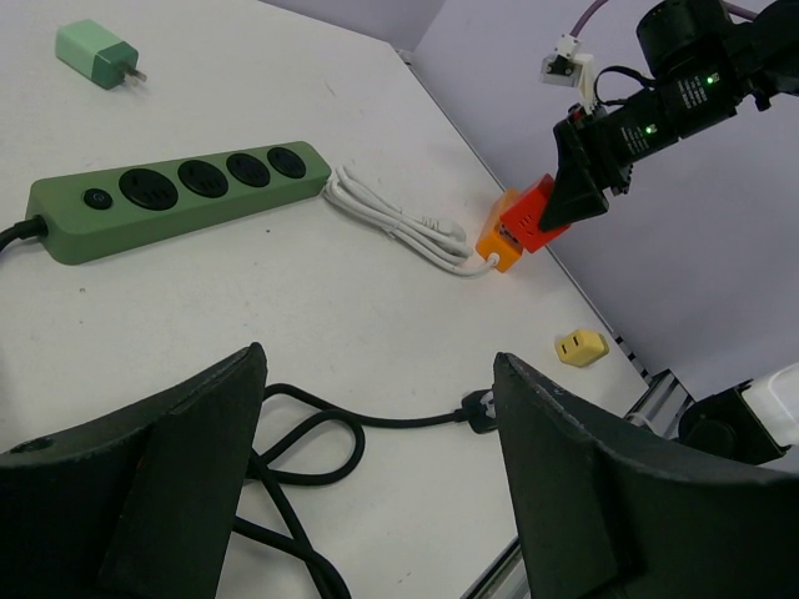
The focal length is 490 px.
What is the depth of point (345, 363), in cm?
38.0
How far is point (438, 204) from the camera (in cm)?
61.6
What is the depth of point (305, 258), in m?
0.421
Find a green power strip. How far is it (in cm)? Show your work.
Location: (175, 192)
Edges: (173, 160), (184, 232)
Size in pixels = √((184 − 173)² + (232 − 160)²) = 73 px
Physical size ≈ 5.3 cm
Distance = focal length × physical size / size in pixels = 490 × 5.3 / 73 = 35.6 cm
